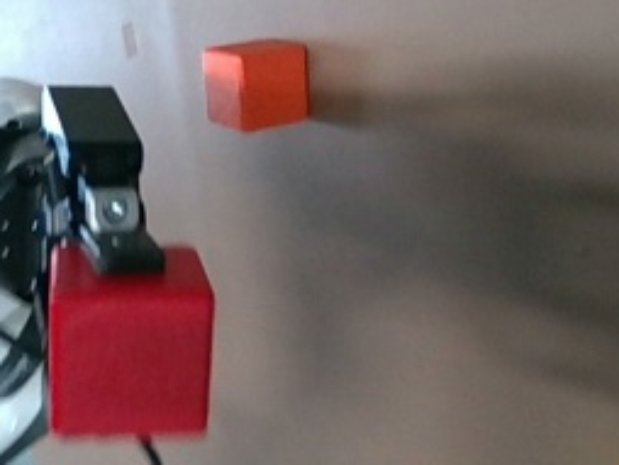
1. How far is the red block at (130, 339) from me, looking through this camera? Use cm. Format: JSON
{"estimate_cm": 34.9}
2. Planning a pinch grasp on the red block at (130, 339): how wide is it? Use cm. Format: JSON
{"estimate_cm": 5.9}
